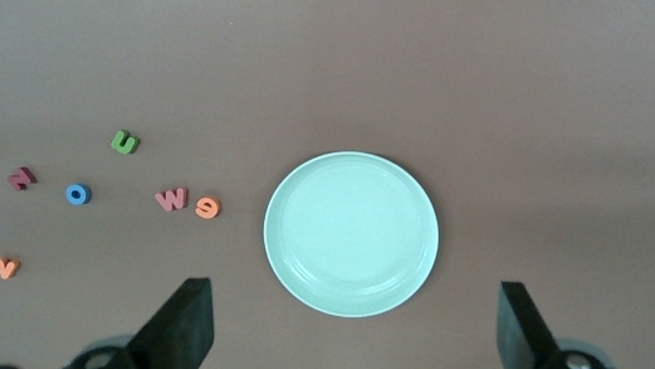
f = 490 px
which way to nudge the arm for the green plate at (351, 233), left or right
Going by the photo, left.
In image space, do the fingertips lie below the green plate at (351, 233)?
Yes.
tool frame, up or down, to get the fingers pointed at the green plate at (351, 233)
Shift down.
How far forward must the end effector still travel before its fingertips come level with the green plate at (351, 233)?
15.5 inches more.
